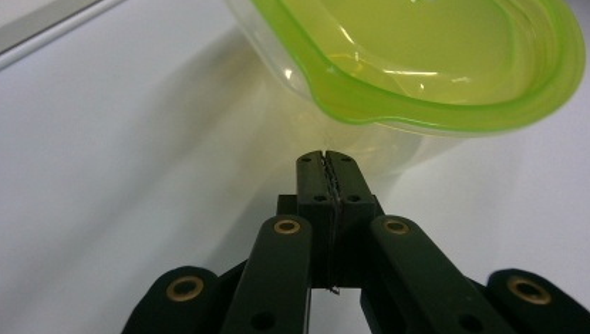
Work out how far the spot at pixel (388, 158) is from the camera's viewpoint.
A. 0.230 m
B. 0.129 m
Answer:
B.
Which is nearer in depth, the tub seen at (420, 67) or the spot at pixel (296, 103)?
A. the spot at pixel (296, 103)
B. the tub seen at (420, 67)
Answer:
A.
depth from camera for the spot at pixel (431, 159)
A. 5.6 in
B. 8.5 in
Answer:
A.
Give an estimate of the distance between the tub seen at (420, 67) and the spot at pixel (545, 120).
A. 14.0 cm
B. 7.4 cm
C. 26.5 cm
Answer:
B.
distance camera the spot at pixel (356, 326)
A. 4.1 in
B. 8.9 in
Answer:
A.
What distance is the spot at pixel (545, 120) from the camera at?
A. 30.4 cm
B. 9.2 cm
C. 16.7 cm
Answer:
C.
